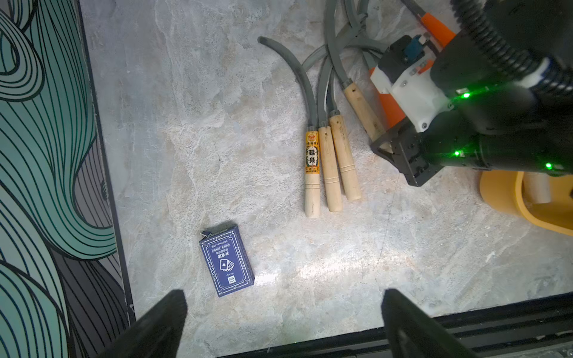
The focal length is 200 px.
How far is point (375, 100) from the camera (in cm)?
33.6
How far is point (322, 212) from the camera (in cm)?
34.0
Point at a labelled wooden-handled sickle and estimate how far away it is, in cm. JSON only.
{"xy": [311, 157], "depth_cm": 31.6}
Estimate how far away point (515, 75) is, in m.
0.113
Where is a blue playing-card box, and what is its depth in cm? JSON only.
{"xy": [221, 246], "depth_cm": 31.7}
